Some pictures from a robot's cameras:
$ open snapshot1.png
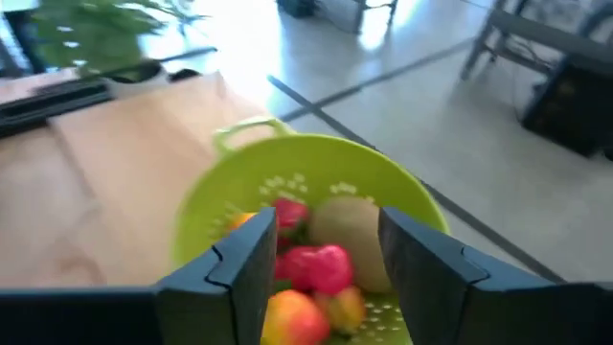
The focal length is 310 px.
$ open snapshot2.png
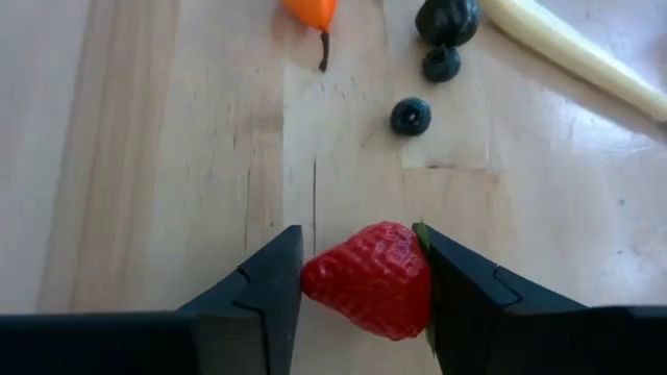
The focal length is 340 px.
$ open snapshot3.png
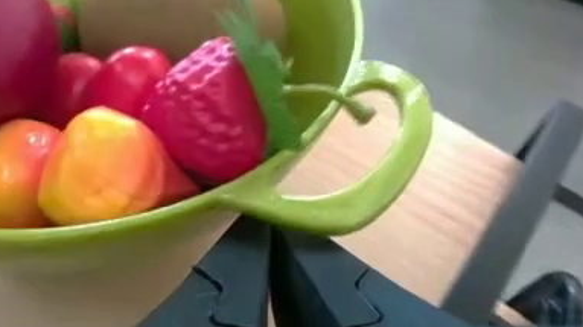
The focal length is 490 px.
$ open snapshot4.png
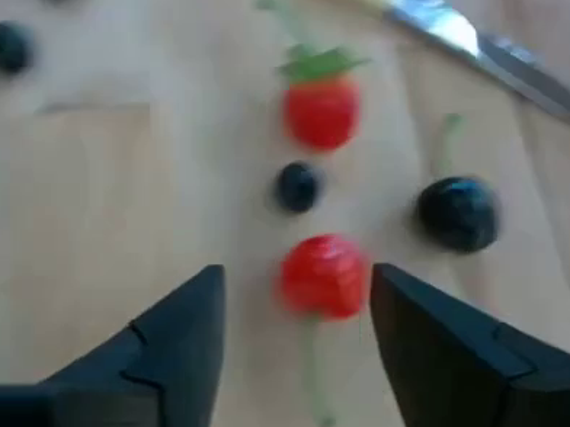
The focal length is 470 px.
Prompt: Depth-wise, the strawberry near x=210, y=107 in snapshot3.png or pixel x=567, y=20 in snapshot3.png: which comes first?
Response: the strawberry near x=210, y=107 in snapshot3.png

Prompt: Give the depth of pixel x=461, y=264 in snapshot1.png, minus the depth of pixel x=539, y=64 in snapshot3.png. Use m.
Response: -1.9 m

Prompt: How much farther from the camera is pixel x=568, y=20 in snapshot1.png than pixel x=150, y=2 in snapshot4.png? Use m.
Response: 2.7 m

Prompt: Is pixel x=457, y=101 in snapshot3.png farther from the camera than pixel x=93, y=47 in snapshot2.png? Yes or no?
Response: yes

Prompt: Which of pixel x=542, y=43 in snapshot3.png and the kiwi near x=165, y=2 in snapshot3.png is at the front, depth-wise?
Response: the kiwi near x=165, y=2 in snapshot3.png

